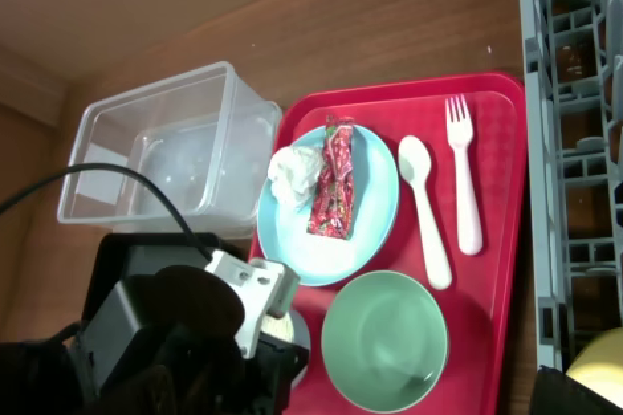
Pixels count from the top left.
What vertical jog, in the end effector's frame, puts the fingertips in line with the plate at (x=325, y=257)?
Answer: down 0.154 metres
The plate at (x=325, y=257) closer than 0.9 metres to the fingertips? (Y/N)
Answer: Y
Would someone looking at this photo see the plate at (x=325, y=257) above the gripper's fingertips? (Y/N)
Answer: Y
